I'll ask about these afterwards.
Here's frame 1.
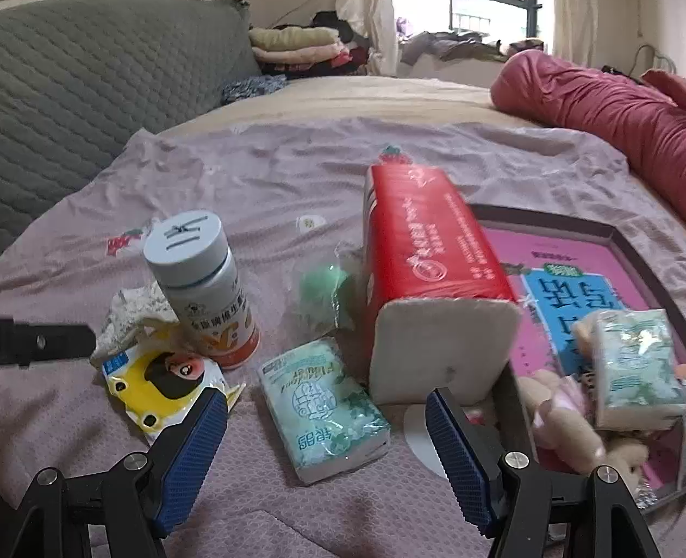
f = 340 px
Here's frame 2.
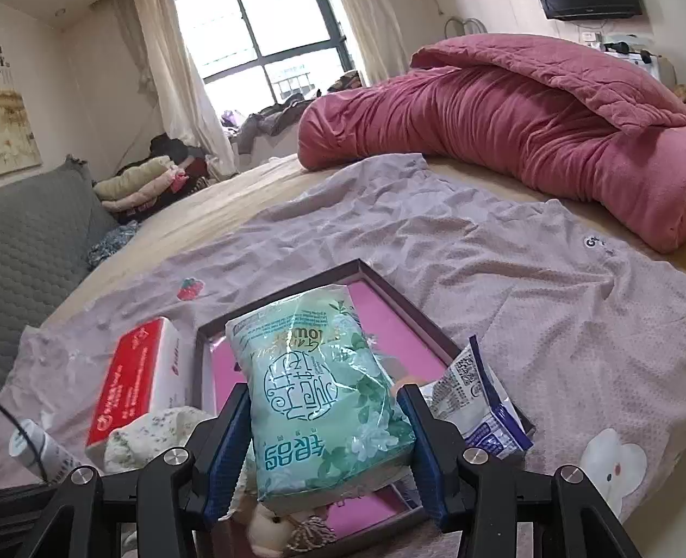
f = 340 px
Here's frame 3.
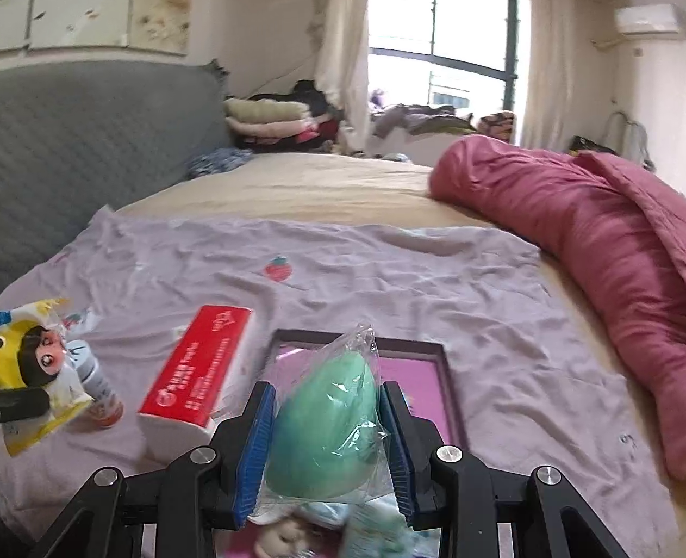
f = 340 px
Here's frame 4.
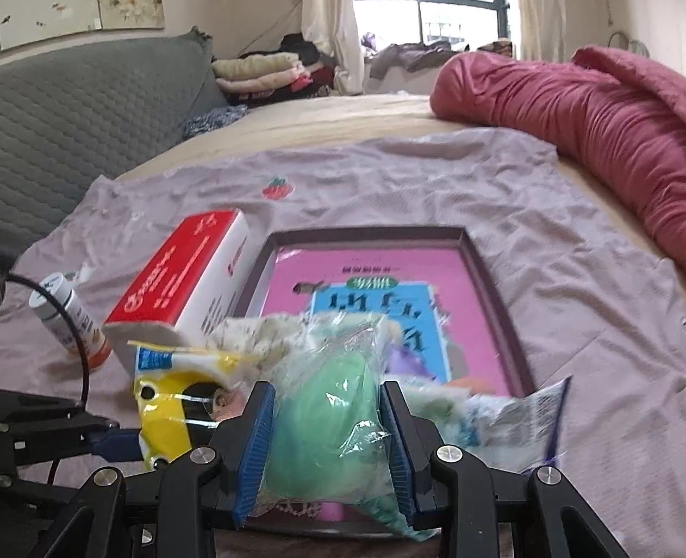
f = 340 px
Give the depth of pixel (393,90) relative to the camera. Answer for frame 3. 123.3 inches
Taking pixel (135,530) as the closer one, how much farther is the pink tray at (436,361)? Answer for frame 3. 15.0 inches
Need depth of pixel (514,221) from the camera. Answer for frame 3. 35.3 inches
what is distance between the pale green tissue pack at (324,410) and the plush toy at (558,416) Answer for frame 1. 4.9 inches
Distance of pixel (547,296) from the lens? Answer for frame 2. 11.6 inches
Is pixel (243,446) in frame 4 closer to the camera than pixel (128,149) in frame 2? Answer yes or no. Yes
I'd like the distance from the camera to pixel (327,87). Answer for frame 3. 97.7 inches
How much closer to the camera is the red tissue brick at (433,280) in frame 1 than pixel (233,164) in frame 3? 54.1 inches
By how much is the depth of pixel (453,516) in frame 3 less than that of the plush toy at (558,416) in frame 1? 3.3 inches
